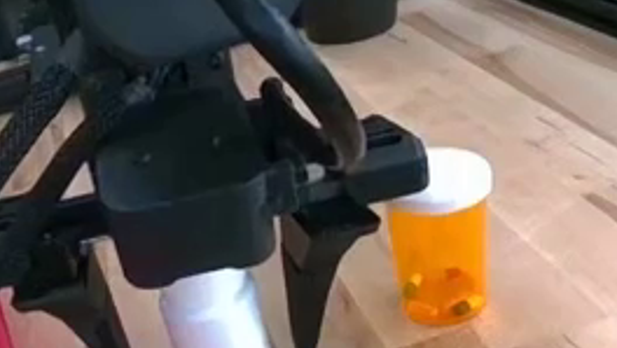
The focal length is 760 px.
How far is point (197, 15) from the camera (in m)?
0.18
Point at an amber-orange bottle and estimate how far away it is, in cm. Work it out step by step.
Position in the image: (442, 230)
Edges: (432, 326), (443, 148)
Span in the image = sqrt((443 - 432)^2 + (326 - 148)^2) = 178 px
Actual span: about 7.7 cm
Distance from the camera = focal length * actual span / span in the image = 760 * 7.7 / 178 = 32.9 cm
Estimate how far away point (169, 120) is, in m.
0.24
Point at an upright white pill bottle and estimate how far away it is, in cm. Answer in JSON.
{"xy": [216, 332], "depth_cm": 29.8}
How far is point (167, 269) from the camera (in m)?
0.22
